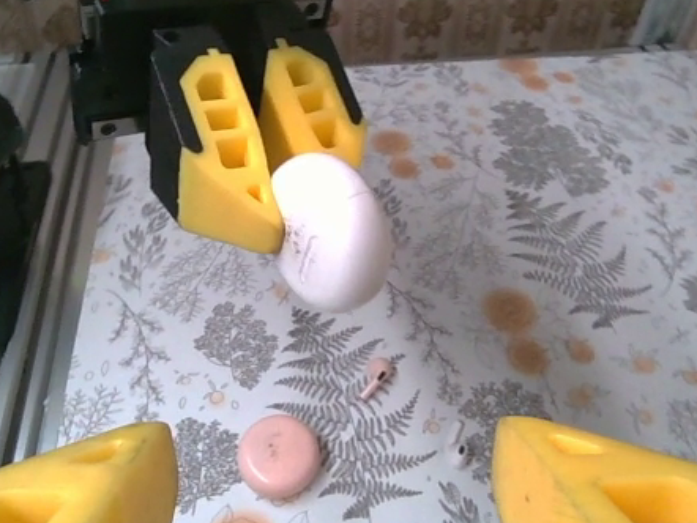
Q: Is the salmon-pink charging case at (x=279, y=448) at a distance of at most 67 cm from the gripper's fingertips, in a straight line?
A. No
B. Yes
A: B
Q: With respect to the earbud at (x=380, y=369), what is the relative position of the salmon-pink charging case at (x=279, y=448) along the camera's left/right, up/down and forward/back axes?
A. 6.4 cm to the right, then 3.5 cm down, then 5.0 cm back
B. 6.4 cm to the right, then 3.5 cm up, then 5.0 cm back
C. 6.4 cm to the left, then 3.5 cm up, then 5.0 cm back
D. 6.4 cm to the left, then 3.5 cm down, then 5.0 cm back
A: D
